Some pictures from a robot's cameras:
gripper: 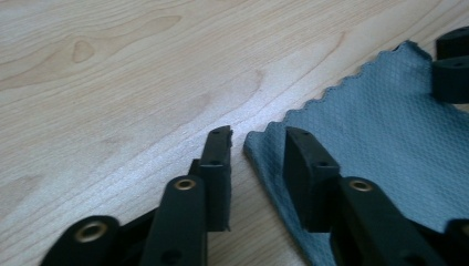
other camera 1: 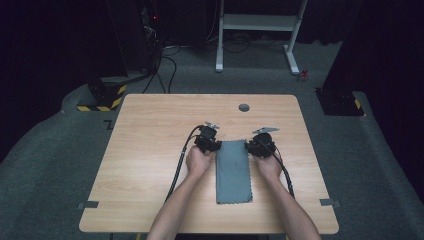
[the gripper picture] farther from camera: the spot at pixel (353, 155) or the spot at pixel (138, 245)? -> the spot at pixel (353, 155)
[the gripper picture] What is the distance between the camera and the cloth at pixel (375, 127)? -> around 12.6cm
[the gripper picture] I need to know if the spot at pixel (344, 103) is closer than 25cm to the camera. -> yes
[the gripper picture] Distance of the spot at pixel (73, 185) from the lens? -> around 10.3cm
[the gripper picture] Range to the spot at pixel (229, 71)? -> around 13.3cm
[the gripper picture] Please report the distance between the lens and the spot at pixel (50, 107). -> around 11.6cm
